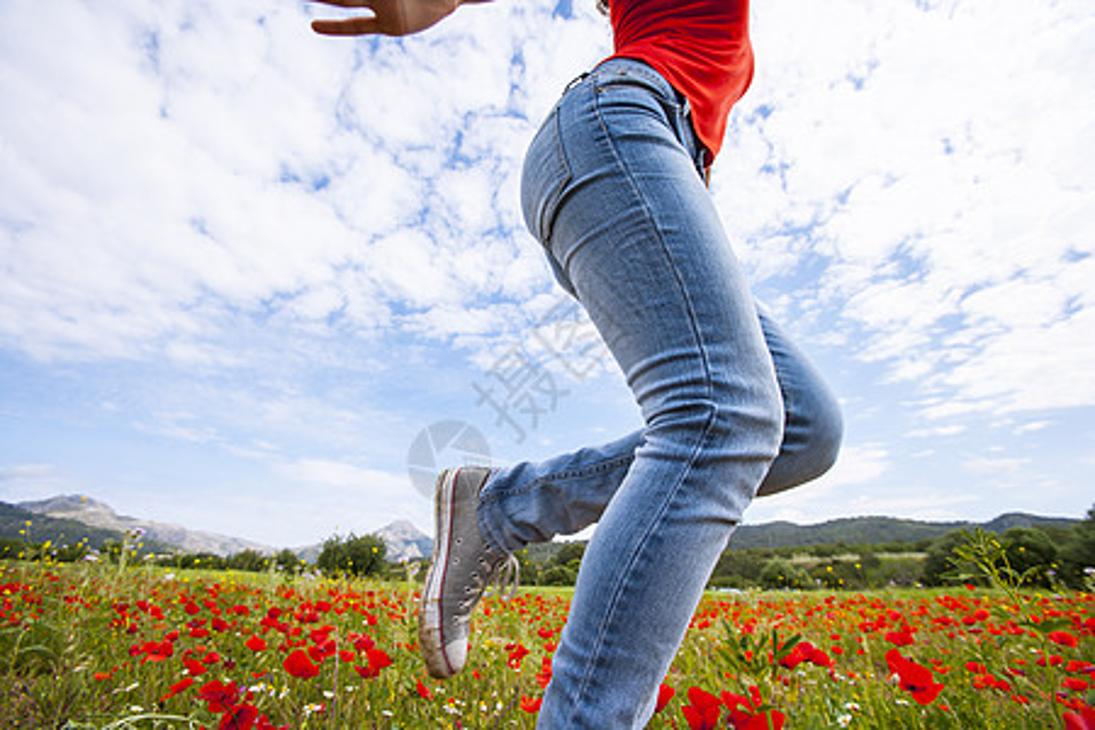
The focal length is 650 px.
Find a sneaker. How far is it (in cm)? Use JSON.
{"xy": [456, 573], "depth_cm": 81.0}
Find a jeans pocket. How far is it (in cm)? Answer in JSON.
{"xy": [543, 178], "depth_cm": 62.6}
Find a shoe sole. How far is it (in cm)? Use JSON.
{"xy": [436, 582], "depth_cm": 81.0}
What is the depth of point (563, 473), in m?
0.73
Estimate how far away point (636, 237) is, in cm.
57.2
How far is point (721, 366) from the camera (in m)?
0.56
